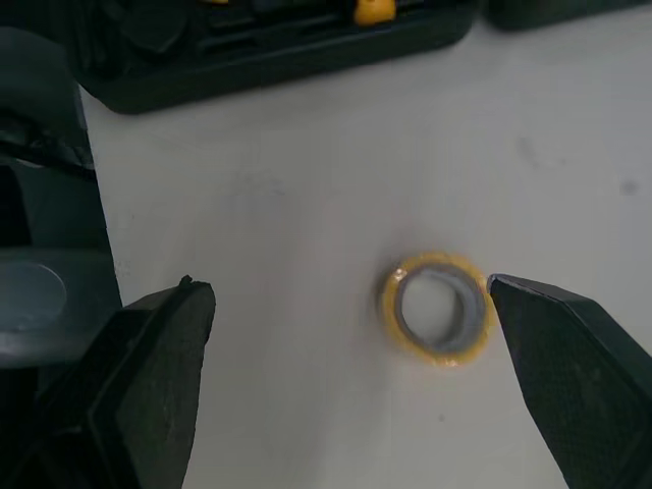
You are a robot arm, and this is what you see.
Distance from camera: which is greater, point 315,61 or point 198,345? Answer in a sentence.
Point 315,61 is further.
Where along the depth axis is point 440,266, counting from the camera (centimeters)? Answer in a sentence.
That's 16.6 centimeters.
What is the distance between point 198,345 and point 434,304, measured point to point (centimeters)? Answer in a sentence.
My estimate is 11.0 centimeters.
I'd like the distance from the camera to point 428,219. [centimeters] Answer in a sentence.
Point 428,219 sits about 18.3 centimeters away.
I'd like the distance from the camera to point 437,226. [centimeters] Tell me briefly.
Approximately 18.2 centimeters.
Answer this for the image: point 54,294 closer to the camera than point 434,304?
Nope
